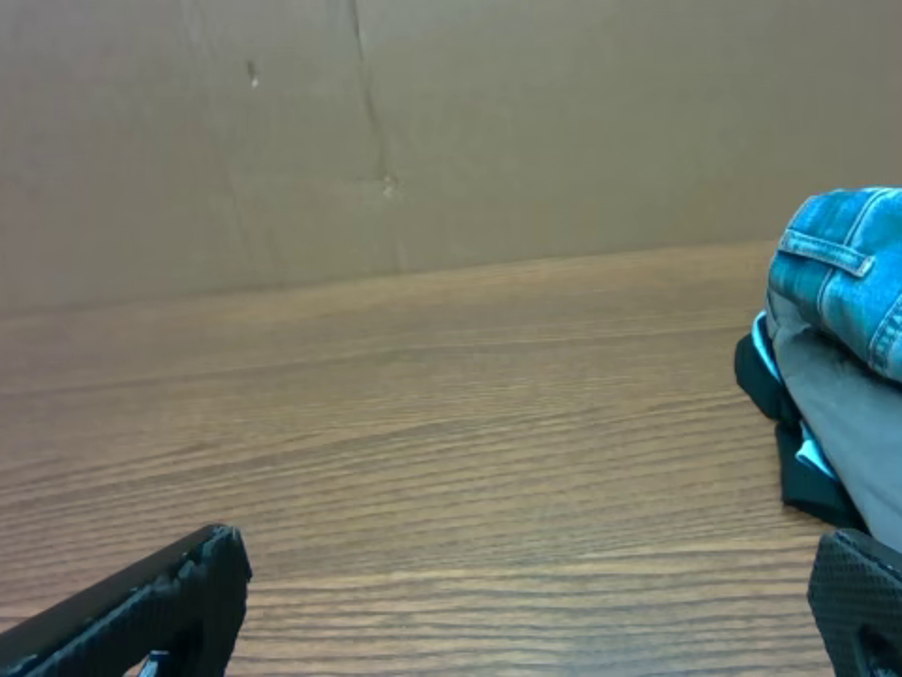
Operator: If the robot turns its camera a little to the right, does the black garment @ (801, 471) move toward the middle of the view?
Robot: yes
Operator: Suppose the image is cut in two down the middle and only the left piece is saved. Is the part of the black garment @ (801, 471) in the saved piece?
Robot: no
